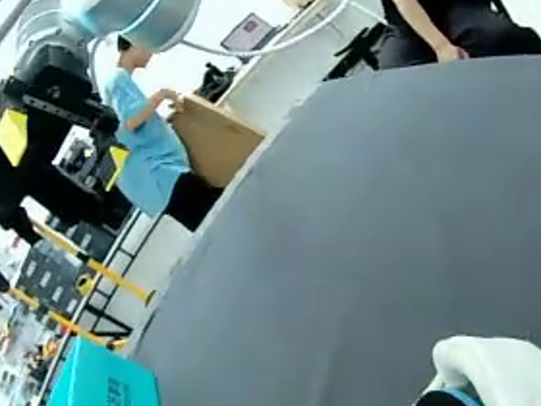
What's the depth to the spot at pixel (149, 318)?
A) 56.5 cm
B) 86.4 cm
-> B)
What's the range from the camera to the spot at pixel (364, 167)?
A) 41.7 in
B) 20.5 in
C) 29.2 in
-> B)
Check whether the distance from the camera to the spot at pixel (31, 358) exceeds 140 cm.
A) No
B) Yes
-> B)
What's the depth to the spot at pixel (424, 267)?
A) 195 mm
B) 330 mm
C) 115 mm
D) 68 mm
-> B)
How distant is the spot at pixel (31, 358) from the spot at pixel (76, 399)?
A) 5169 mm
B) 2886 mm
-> B)
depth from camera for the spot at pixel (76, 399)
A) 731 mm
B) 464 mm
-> B)
